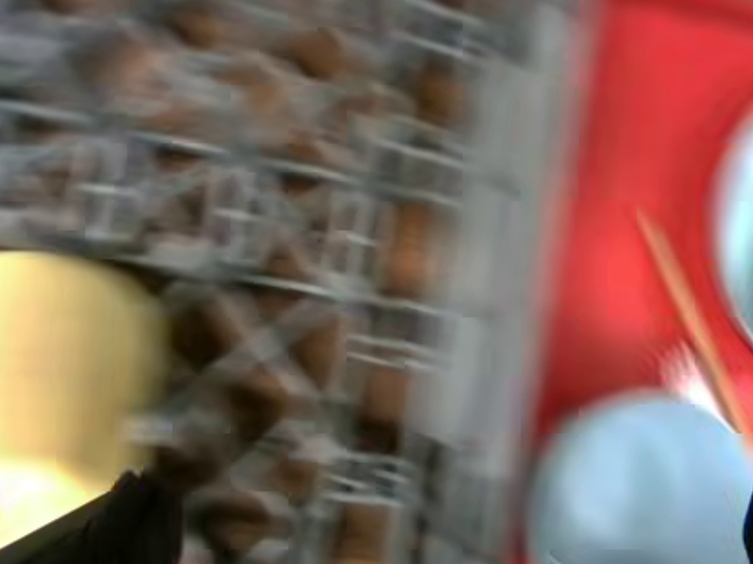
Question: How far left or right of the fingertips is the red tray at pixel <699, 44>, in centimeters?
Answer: right by 13.5

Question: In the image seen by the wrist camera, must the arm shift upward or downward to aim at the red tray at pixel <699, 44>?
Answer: up

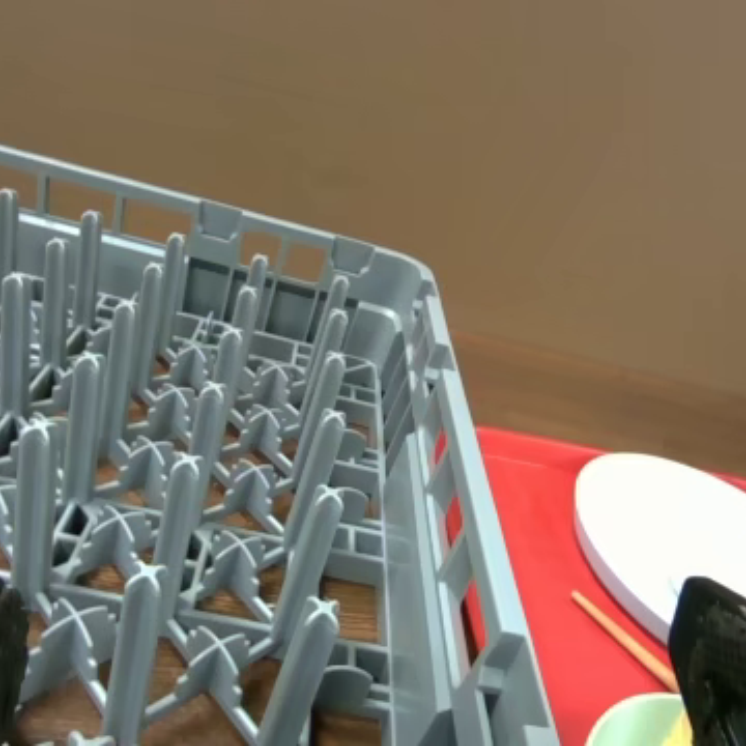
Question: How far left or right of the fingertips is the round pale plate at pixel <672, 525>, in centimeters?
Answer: right by 21.6

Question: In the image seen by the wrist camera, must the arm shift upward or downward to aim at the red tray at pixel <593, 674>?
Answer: down

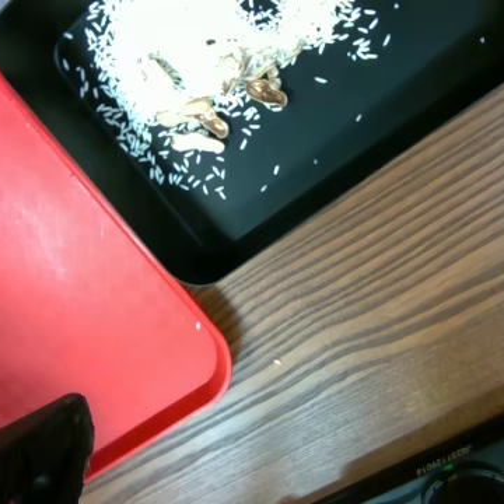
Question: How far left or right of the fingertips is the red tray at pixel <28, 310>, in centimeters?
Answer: left by 21.6

